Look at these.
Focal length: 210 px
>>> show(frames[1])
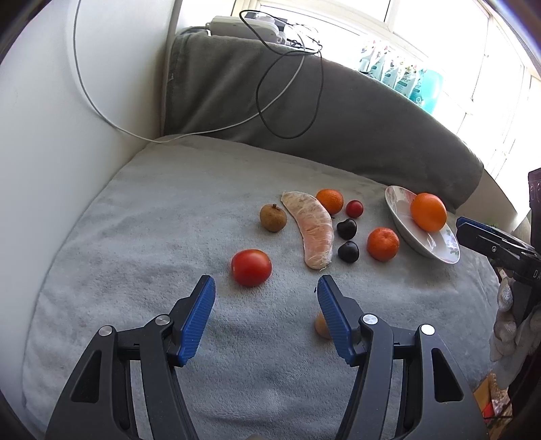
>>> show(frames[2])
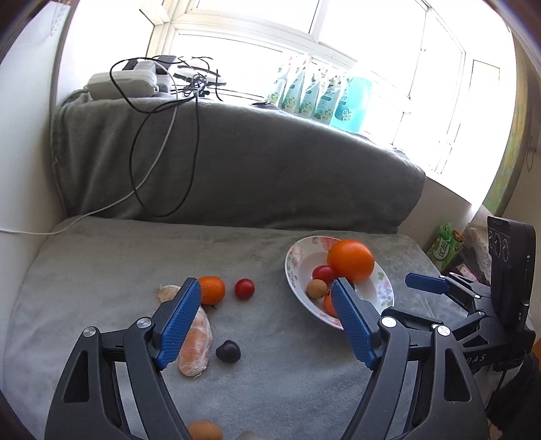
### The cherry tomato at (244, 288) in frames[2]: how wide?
The cherry tomato at (244, 288) in frames[2]: about 2.5 centimeters.

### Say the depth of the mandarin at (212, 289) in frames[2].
About 21.8 centimeters.

